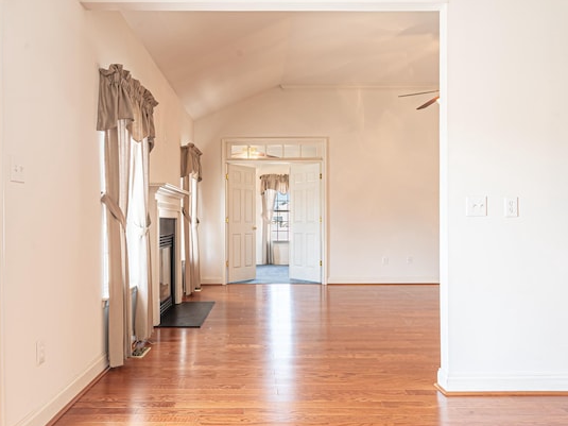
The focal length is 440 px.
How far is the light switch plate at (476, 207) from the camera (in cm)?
273.4
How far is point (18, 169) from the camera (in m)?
2.01
